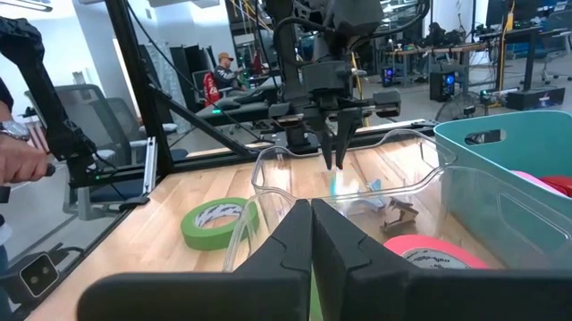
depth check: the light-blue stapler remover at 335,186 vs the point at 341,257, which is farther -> The light-blue stapler remover at 335,186.
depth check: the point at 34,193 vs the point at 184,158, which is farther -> The point at 34,193.
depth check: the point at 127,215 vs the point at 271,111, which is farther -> The point at 127,215.
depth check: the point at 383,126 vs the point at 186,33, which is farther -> The point at 186,33.
